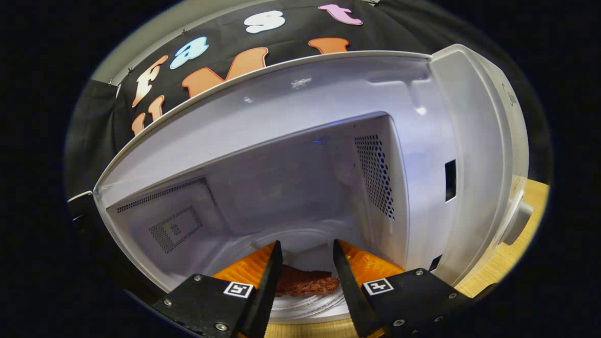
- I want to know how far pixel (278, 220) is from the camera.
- 25.8 cm
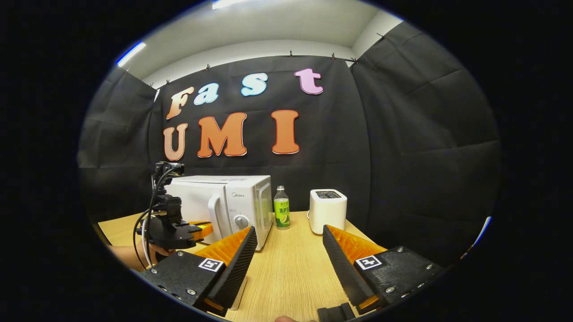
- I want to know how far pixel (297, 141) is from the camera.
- 77.6 cm
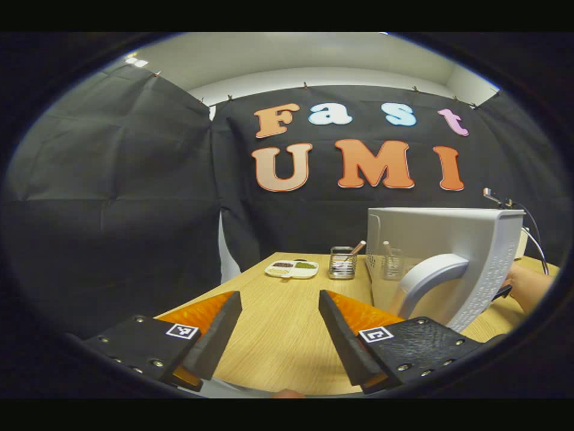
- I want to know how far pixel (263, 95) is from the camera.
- 104.8 cm
